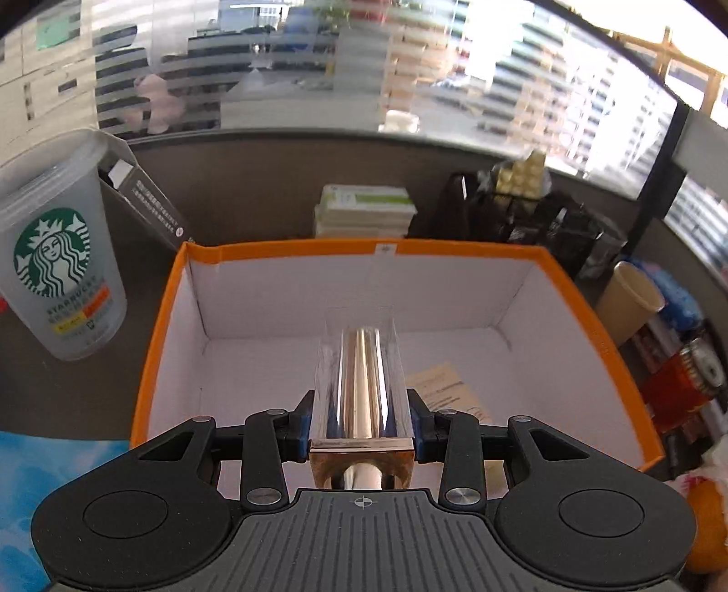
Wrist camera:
Query: Say the depth of the surface at <381, 439>.
[A] 3.6 in
[B] 7.9 in
[C] 1.6 in
[D] 0.7 in
Result: A
Query: Can you estimate how far the surface at <162, 468> is from the surface at <401, 551>?
[A] 4.4 in
[B] 2.2 in
Result: B
Query: Depth reading at the surface at <204, 241>?
[A] 25.7 in
[B] 14.4 in
Result: B
